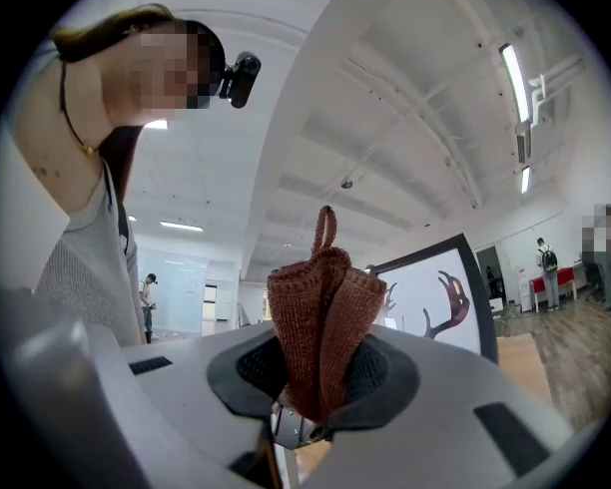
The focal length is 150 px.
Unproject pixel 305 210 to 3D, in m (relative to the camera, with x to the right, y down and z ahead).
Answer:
(0.011, -1.051, 4.527)

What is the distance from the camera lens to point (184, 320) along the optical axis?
13.055 ft

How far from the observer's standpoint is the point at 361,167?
285.5cm

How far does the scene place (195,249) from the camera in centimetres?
504.5

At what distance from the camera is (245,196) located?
12.942 ft

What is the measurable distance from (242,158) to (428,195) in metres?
4.927

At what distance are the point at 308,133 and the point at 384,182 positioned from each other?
2.161m

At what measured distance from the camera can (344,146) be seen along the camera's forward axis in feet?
8.097

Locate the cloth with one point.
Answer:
[326,314]

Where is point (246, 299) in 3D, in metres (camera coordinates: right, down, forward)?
(-3.273, 3.025, 7.750)

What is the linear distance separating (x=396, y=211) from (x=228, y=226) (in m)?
5.965

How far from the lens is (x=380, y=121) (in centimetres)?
188.4

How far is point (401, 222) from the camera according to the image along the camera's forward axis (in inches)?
204.21

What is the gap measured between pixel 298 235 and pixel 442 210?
544.3 cm

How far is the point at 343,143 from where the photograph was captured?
241.3 cm

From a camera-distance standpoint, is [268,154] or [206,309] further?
[206,309]

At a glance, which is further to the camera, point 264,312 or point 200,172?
point 264,312

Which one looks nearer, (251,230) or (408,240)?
(251,230)
